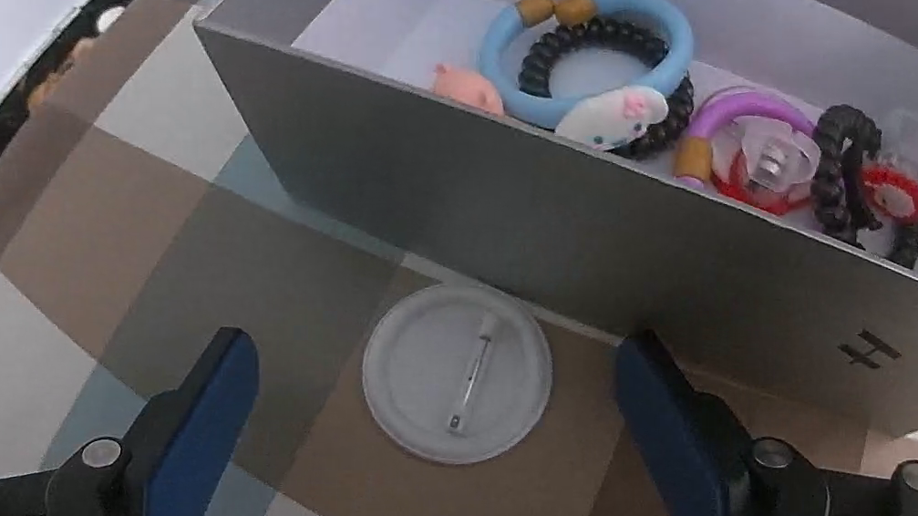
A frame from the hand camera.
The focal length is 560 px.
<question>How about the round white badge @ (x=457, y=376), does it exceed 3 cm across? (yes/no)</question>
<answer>Yes</answer>
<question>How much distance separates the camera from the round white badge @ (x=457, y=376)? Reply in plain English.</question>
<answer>Estimated at 11.9 cm.</answer>
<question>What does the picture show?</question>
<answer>A robot gripper is over a pin-back badge lying face down on a checked surface, beside an open grey box of hair ties and other small accessories.</answer>
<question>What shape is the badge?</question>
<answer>The badge is round.</answer>
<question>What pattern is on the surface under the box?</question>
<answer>It has a checked pattern in brown, grey, white and pale blue.</answer>
